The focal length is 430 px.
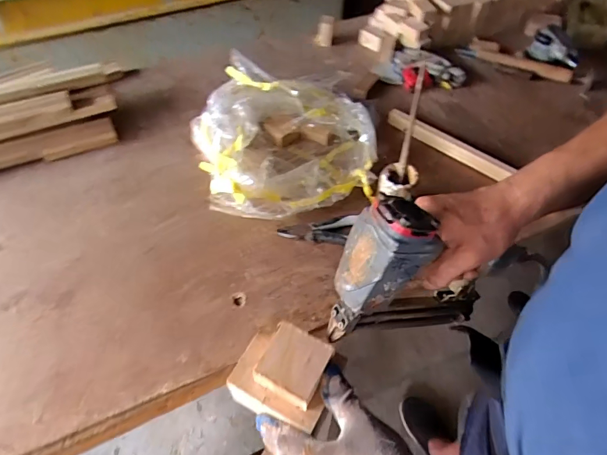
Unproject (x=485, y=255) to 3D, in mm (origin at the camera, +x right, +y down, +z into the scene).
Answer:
(167, 25, 390)

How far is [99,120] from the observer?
87.2 centimetres

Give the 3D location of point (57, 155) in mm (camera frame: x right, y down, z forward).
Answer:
(-481, -141, 836)

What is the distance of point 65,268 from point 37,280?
0.148 feet

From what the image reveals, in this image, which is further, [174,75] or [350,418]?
[174,75]

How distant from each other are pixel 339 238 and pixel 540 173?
38.6 cm

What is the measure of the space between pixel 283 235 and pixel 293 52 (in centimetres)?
52.0

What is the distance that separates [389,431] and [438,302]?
167 millimetres

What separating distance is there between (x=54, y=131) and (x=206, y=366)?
0.554m

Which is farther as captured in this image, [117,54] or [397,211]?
[117,54]

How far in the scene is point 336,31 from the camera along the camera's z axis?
1.071 metres

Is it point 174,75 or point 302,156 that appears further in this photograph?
point 174,75

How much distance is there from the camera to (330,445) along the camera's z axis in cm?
39.0

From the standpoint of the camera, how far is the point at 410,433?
1194 mm

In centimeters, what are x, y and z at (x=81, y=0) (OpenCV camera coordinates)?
(-82.2, -84.2, 157.8)

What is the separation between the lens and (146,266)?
0.730 m

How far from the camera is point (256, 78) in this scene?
2.933ft

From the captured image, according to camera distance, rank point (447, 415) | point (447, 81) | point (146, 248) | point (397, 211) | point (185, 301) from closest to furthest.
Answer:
point (397, 211)
point (185, 301)
point (146, 248)
point (447, 81)
point (447, 415)

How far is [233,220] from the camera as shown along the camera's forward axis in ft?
2.574

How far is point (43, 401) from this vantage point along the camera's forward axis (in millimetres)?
581

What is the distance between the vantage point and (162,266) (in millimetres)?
732

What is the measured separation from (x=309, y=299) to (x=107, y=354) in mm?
309

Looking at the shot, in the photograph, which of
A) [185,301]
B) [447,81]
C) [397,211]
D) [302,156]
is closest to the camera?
[397,211]
